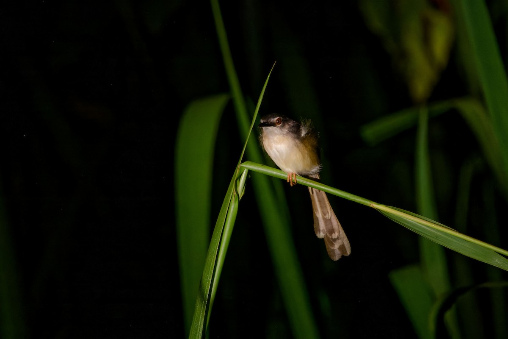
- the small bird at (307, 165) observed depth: 29.7 centimetres.
